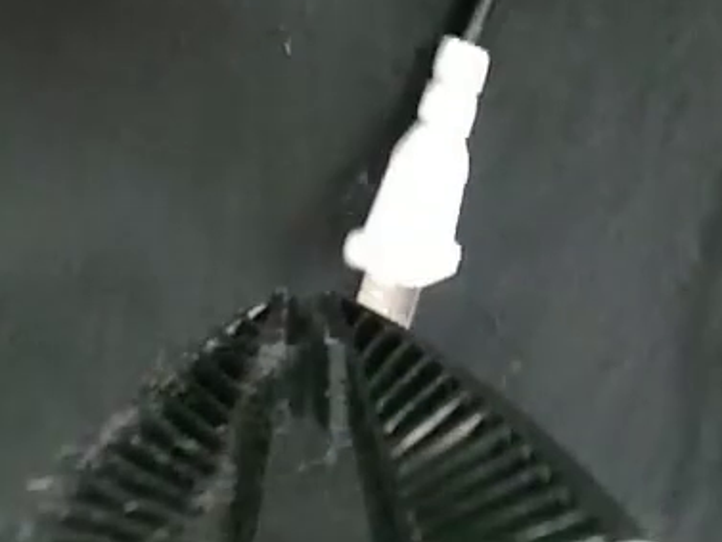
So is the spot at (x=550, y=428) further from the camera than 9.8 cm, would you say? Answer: yep
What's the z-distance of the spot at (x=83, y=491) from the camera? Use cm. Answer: 9.5 cm
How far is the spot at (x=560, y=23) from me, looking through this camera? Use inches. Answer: 5.8 in
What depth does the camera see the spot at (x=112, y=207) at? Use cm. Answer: 15.1 cm
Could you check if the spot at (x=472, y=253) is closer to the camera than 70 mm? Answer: nope
